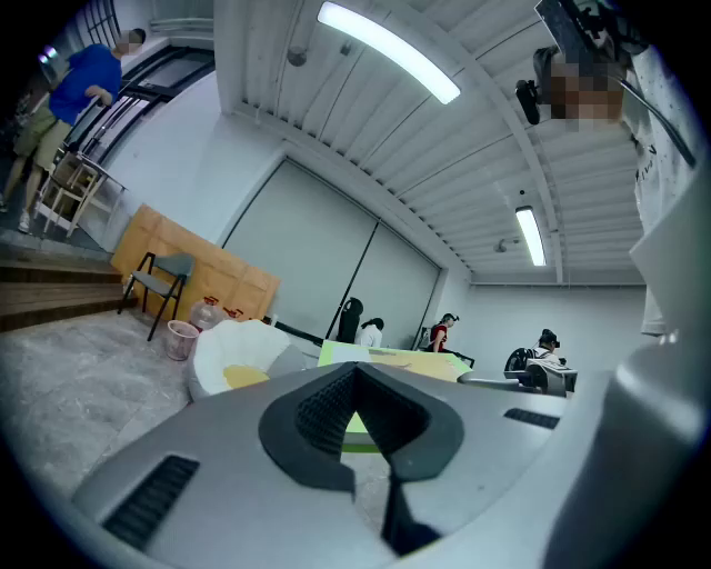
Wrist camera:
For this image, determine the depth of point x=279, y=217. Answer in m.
1.978
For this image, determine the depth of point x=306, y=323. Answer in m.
2.132
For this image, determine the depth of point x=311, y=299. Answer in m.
2.169
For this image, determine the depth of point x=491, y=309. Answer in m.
2.926
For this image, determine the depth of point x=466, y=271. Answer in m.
3.360
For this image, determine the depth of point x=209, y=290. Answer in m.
1.418
